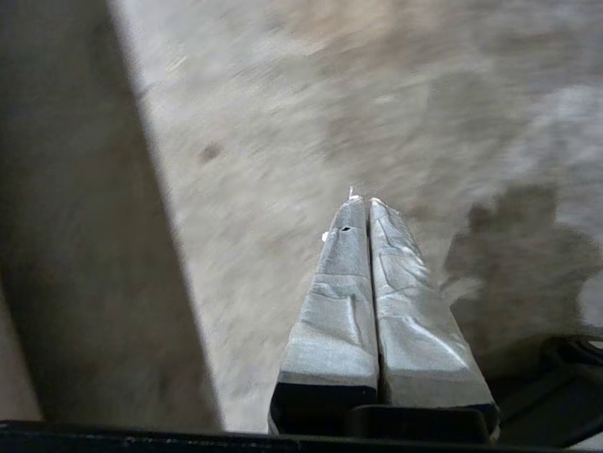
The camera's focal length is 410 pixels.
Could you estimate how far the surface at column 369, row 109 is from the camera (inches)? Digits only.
19.6
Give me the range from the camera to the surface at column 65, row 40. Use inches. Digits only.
20.6
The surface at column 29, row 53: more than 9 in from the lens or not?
yes
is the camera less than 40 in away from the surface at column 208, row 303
yes
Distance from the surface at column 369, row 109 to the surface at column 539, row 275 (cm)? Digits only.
30.8
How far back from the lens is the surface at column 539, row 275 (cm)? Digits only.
50.6
